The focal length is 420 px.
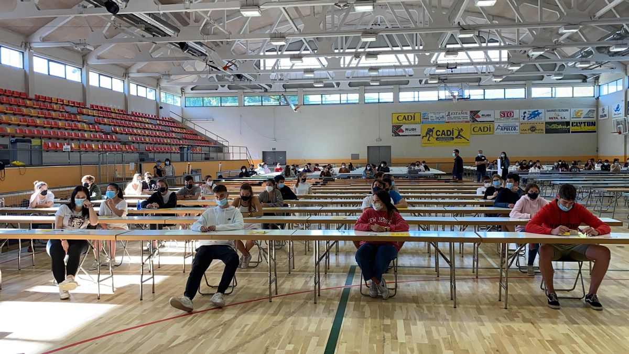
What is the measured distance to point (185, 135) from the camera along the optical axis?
26.2 m

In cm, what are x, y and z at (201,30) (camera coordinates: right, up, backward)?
(-427, 552, -1603)

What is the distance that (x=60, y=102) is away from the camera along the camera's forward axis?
17719mm

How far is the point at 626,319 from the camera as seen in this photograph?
3863 millimetres

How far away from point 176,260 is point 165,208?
873 mm

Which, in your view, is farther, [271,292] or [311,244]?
[311,244]

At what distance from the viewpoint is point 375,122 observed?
27.7 meters

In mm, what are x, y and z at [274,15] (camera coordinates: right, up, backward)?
(-2021, 8109, -21391)

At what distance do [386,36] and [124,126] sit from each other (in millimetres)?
13924

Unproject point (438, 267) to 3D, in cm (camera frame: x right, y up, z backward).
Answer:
(168, -122, -574)

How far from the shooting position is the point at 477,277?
209 inches

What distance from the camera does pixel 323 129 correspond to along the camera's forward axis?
28156 millimetres

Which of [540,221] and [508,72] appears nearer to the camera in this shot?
[540,221]

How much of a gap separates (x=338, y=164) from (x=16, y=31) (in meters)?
18.0

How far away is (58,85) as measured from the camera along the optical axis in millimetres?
18391

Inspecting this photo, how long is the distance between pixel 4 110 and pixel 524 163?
20.6m

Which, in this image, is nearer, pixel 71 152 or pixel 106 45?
pixel 71 152

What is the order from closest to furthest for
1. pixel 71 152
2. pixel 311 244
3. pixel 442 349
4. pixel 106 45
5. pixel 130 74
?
pixel 442 349, pixel 311 244, pixel 71 152, pixel 106 45, pixel 130 74

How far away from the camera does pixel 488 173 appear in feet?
60.0

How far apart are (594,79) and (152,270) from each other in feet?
95.9

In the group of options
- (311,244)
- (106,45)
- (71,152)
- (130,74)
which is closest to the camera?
(311,244)

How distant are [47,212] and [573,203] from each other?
7503 millimetres

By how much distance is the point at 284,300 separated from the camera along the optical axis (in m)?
4.58
